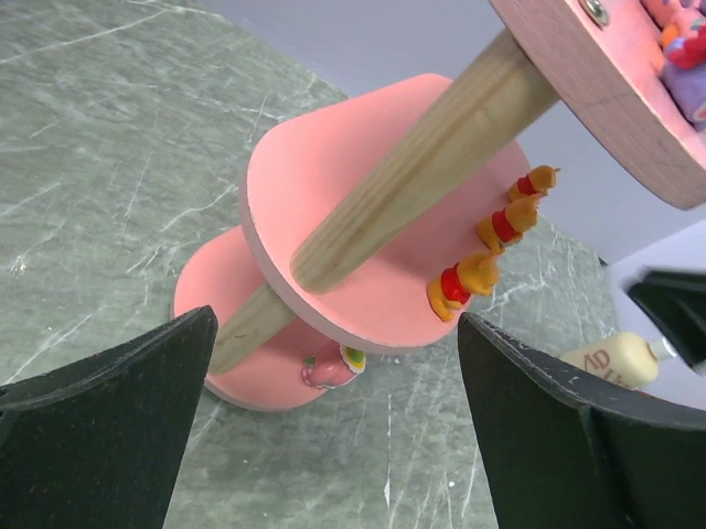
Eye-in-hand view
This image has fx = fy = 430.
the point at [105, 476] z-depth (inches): 3
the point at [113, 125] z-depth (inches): 17
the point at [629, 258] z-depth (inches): 39
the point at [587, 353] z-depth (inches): 26
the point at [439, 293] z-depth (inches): 11
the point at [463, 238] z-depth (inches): 13
